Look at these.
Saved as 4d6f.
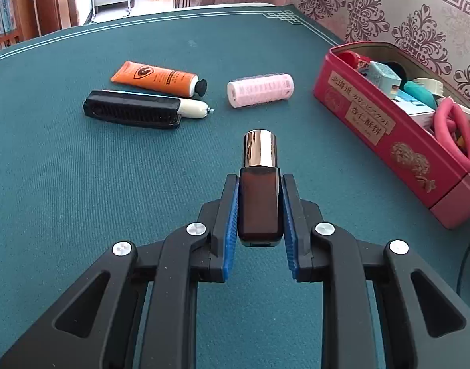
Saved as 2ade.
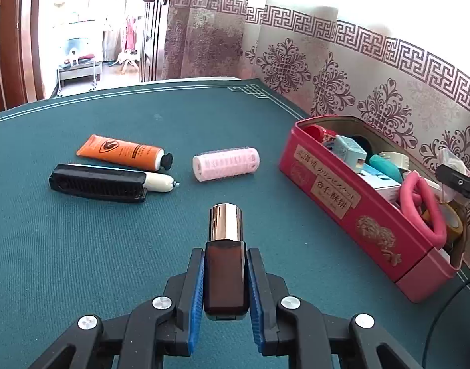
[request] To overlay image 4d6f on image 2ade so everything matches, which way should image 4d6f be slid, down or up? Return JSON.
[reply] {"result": "down"}
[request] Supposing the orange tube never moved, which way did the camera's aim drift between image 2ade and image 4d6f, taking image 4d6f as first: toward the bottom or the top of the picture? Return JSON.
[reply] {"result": "the top"}
